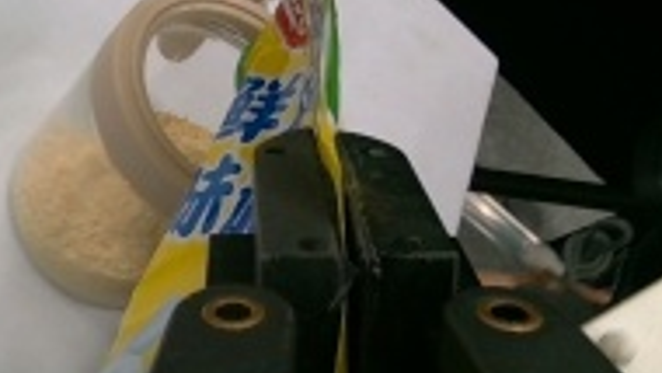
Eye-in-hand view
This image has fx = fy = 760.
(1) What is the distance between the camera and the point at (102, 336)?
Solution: 10.6 in
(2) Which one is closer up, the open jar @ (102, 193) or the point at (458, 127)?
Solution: the open jar @ (102, 193)
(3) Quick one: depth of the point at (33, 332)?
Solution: 9.9 in
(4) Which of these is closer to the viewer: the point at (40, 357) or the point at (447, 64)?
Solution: the point at (40, 357)
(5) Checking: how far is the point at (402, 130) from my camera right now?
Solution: 16.7 in
